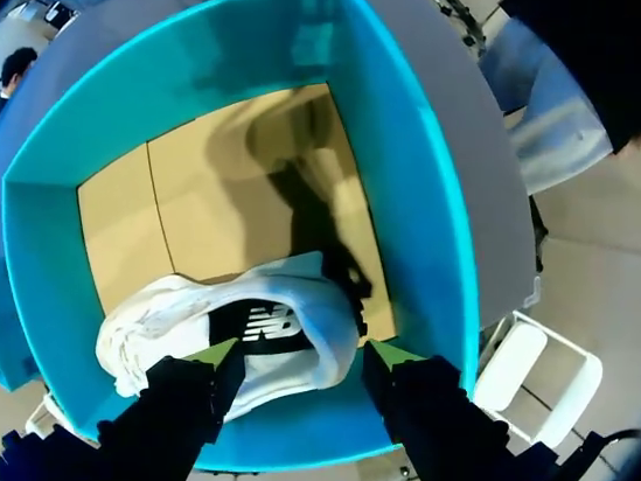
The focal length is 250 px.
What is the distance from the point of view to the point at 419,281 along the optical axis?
0.157 metres

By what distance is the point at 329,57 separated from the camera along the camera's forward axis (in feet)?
0.595

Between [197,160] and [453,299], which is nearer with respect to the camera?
[453,299]

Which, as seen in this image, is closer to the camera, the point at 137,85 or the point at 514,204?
the point at 137,85

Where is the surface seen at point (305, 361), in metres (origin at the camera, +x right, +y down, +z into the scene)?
(-0.011, 0.091, 0.171)

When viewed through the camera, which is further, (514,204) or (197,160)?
(514,204)

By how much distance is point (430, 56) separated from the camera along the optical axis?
0.231 metres

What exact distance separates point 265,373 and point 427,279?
0.138 metres

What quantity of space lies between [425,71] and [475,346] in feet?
0.970

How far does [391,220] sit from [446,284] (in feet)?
0.250

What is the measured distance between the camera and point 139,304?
0.179 m

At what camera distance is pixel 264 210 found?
0.230 meters

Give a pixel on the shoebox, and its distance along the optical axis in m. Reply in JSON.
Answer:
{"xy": [402, 194], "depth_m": 0.151}

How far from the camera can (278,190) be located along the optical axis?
0.230 metres

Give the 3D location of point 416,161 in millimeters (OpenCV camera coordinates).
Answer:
(51, -42, 120)

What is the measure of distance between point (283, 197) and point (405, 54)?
0.240 m

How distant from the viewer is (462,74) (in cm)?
23.4

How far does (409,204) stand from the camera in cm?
14.5
